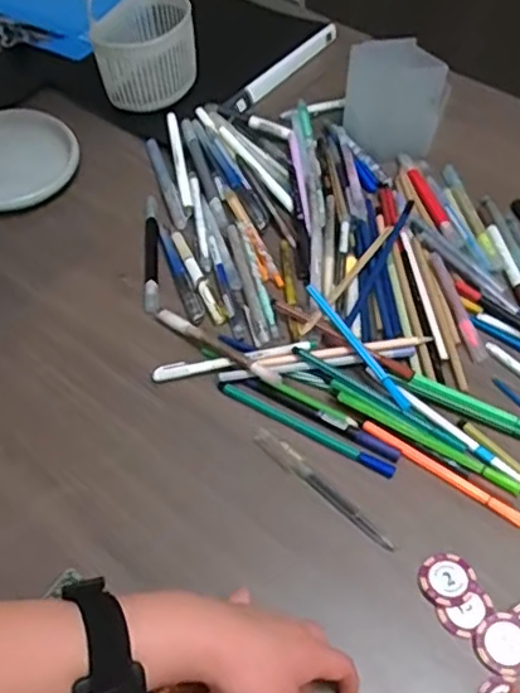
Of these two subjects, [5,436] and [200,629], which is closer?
[200,629]

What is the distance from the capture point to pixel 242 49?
2.935ft

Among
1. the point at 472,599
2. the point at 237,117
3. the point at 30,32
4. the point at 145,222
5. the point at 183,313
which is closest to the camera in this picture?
the point at 472,599

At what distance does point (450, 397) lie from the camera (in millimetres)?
597

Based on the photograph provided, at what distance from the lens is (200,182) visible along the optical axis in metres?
0.752

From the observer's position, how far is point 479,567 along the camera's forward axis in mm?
513

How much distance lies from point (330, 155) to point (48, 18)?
46.9 cm

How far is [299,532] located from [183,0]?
64.6 centimetres

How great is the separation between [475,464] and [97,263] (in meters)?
0.397

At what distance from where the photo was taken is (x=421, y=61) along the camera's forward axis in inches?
28.02

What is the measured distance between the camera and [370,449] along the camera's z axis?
57.4 cm

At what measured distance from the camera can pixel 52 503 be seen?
54.7cm

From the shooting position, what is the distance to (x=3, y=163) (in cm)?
76.9

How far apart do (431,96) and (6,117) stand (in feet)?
1.562

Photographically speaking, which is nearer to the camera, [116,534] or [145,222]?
[116,534]

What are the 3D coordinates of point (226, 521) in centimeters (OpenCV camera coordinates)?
(-2.6, 13.6, 54.6)

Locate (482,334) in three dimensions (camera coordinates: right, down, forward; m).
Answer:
(0.202, -0.011, 0.641)

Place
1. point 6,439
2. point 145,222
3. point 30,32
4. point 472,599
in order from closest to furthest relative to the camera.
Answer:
1. point 472,599
2. point 6,439
3. point 145,222
4. point 30,32

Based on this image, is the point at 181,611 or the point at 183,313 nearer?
the point at 181,611

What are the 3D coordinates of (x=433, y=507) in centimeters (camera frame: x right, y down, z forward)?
(13.5, 12.5, 54.6)

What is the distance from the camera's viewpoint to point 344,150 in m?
0.782

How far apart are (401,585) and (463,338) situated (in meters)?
0.238

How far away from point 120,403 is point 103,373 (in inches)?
1.40
